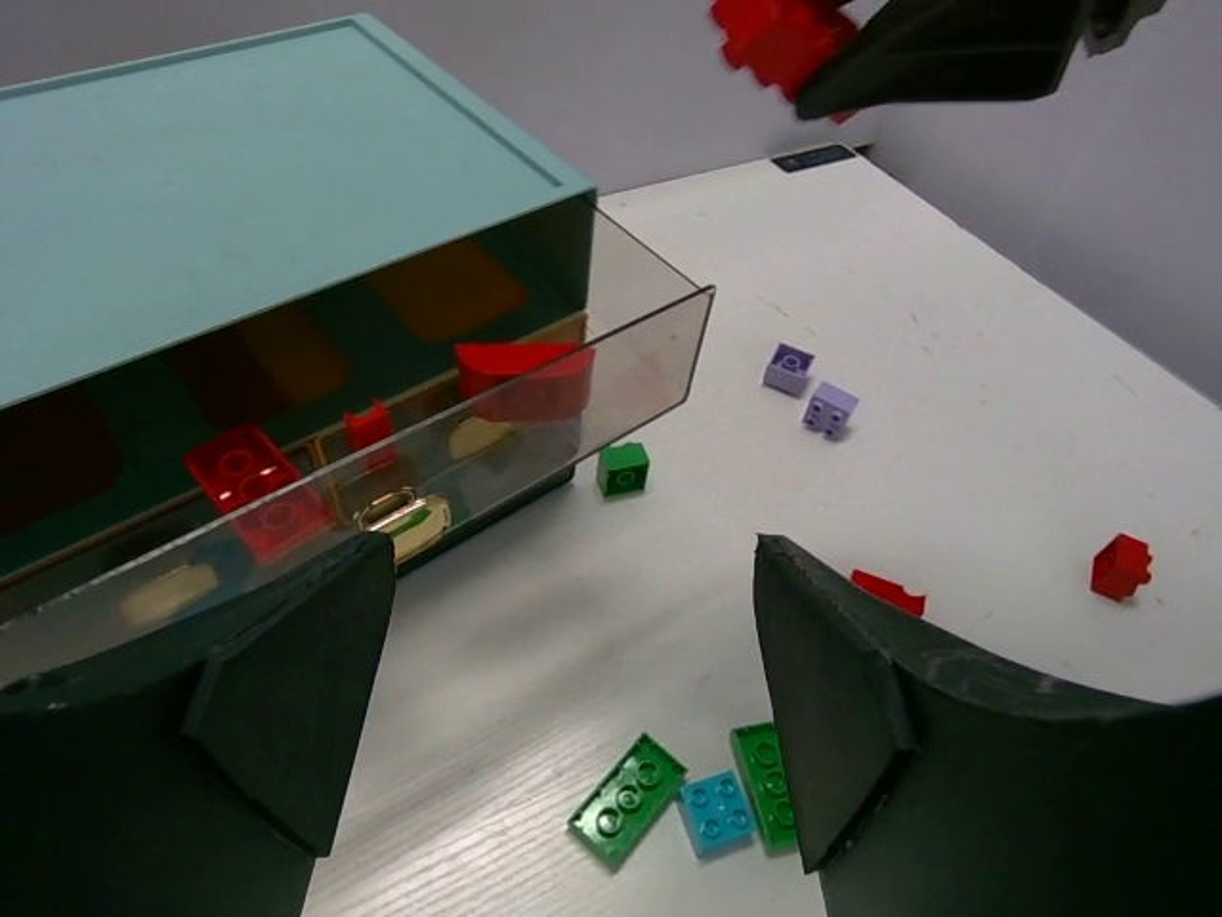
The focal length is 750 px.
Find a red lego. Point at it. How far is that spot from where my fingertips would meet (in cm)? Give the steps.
Where the fingertips would meet: pixel (569, 550), depth ~ 14.9 cm
Red lego: pixel (1121, 564), depth ~ 49.2 cm
Forward = object depth - fingertip depth = 49.2 - 14.9 = 34.3 cm
Right of the fingertips ~ 35.4 cm
Down from the fingertips ~ 4.9 cm
Straight-line distance = sqrt(forward**2 + right**2 + down**2) = sqrt(34.3**2 + 35.4**2 + 4.9**2) = 49.5 cm
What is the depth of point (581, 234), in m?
0.377
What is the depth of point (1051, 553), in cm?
53.2
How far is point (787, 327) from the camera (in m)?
0.670
